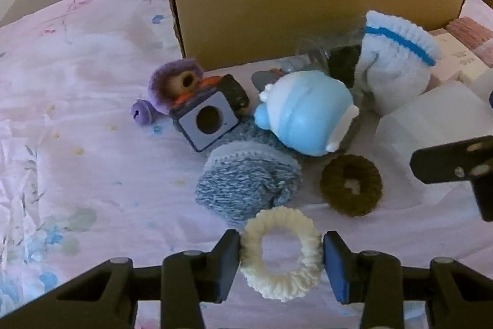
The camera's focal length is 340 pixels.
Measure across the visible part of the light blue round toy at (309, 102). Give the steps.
Physical size ≈ 4.4 cm
Edges: (285, 145), (326, 74)
Apparent size = √((326 − 285)² + (145 − 74)²) = 82 px
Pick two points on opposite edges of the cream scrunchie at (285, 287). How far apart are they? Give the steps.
Physical size ≈ 4.3 cm
Edges: (280, 300), (283, 206)
Apparent size = √((283 − 280)² + (300 − 206)²) = 94 px
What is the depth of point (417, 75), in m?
0.205
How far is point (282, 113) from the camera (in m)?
0.170
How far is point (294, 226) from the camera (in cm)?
14.9
